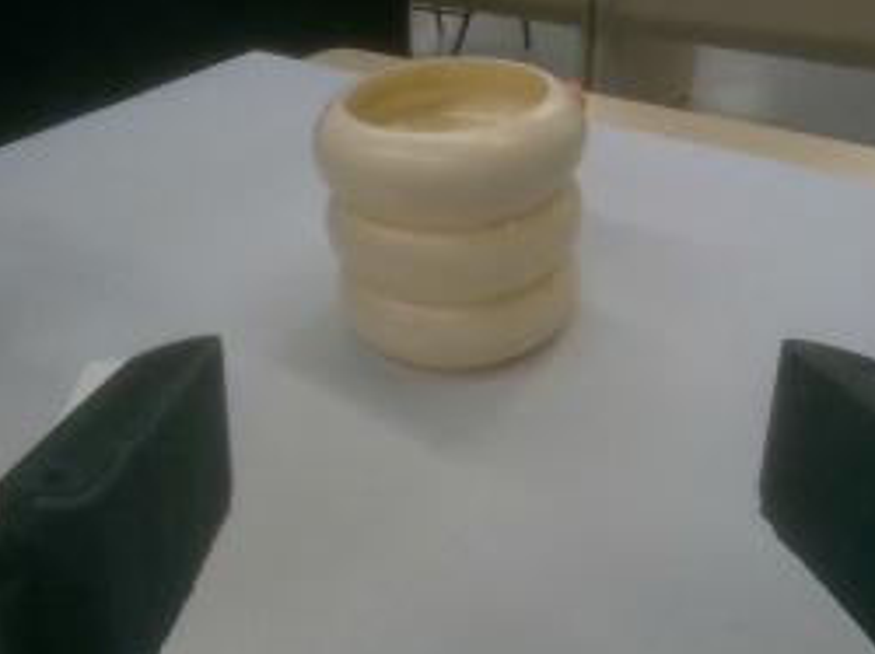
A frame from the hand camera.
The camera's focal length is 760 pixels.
**Find the distance between the cream ribbed cup at pixel <449, 138> and the camera. In centimeters, please. Answer in JSON.**
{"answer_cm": 25.4}

**Give your best guess for how wide the cream ribbed cup at pixel <449, 138> is. In centimeters, please. Answer in JSON.**
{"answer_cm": 9.5}

